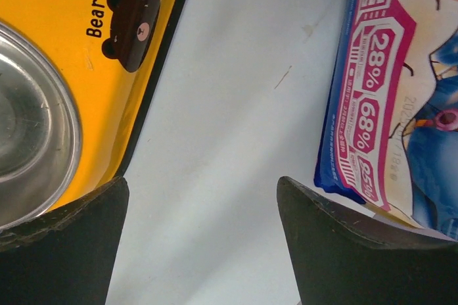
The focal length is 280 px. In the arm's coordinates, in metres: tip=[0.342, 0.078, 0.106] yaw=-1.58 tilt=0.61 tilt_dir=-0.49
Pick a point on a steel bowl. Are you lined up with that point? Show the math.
Steel bowl: at (1, 132)
Where the gripper would land, going straight down: (165, 130)
Offset right in the image ≈ -0.117 m
Offset up in the image ≈ 0.012 m
Image right, in the arm's axes = (cos(yaw), sin(yaw)) = (cos(-1.58), sin(-1.58)) = (-0.009, -1.000)
Image up, in the arm's axes = (-sin(yaw), cos(yaw)) = (1.000, -0.009)
Move = offset right × image right + offset up × image up = -0.117 × (-0.009, -1.000) + 0.012 × (1.000, -0.009) = (0.013, 0.117) m
Target = tip + move = (0.342, 0.078) + (0.013, 0.117) = (0.355, 0.195) m
Length of the move = √(0.013² + 0.117²) = 0.118 m
Lined up (within 0.02 m)? 0.118 ≥ 0.02, so no
